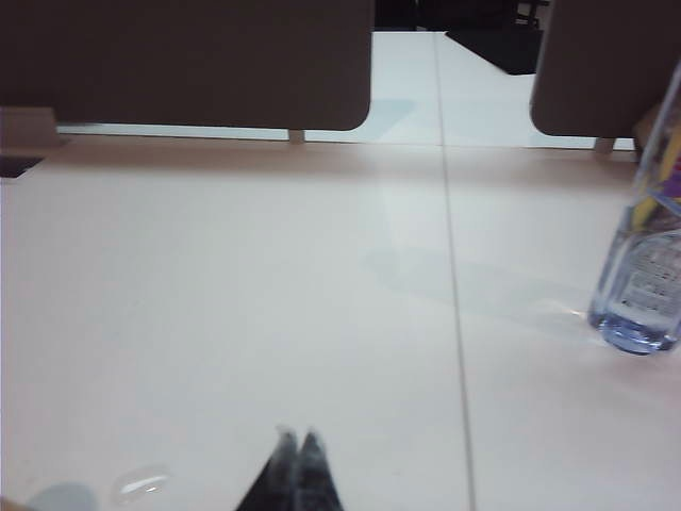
point column 380, row 210 camera range - 20 inches.
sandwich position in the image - Sandwich not visible.
pixel of the plastic bottle - column 648, row 272
